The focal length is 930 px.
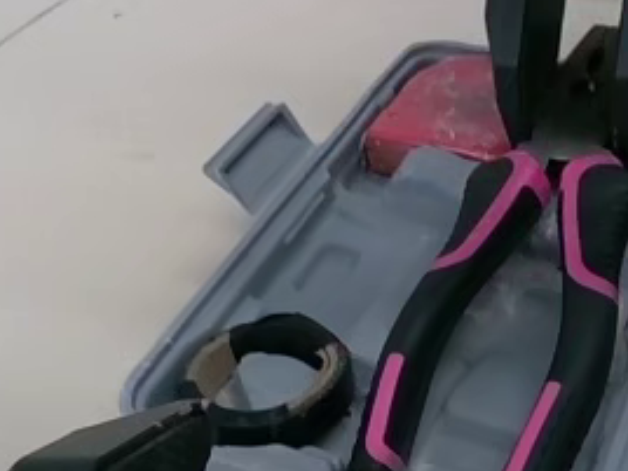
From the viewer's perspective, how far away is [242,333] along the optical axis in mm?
247

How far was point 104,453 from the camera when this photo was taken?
0.08 meters

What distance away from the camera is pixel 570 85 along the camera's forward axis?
0.27 metres

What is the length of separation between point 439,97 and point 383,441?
0.15 meters

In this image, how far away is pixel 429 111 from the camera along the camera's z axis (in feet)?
1.03

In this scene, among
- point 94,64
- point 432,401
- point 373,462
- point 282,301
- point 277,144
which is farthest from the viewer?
point 94,64

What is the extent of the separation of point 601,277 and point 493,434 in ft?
0.15

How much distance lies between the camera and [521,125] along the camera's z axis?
261mm

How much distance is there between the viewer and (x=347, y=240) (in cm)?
28.2

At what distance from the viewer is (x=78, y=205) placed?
0.33 metres

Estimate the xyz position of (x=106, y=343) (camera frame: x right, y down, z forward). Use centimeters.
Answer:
(-5.8, 3.1, 27.2)

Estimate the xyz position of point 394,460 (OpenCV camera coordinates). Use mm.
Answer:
(18, 51, 205)

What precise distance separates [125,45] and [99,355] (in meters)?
0.18

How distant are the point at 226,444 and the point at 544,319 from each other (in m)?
0.09

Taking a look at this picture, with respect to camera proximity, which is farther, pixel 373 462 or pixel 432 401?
pixel 432 401

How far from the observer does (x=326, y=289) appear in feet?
0.87

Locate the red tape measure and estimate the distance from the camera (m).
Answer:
(429, 106), 0.317 m

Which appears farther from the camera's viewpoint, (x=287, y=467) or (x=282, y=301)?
(x=282, y=301)
